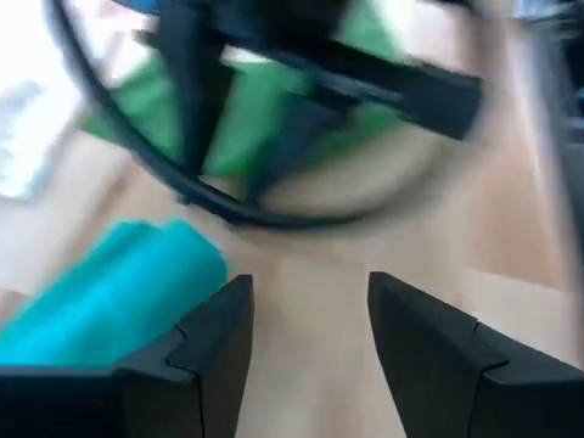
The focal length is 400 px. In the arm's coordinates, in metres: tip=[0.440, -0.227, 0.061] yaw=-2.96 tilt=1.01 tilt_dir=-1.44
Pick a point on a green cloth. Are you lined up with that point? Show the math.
Green cloth: pixel (250, 122)
Spot straight below the gripper: (279, 371)
Gap right in the image ≈ -0.018 m
Gap up in the image ≈ 0.129 m
Image right, in the arm's axes = (cos(yaw), sin(yaw)) = (cos(-2.96), sin(-2.96)) = (-0.984, -0.181)
Image up, in the arm's axes = (-sin(yaw), cos(yaw)) = (0.181, -0.984)
Move = gap right × image right + gap up × image up = -0.018 × (-0.984, -0.181) + 0.129 × (0.181, -0.984) = (0.041, -0.124) m
Target = tip + move = (0.440, -0.227) + (0.041, -0.124) = (0.481, -0.351) m
Length of the move = √(0.041² + (-0.124)²) = 0.131 m
Lined up (within 0.02 m)? 0.131 ≥ 0.02, so no
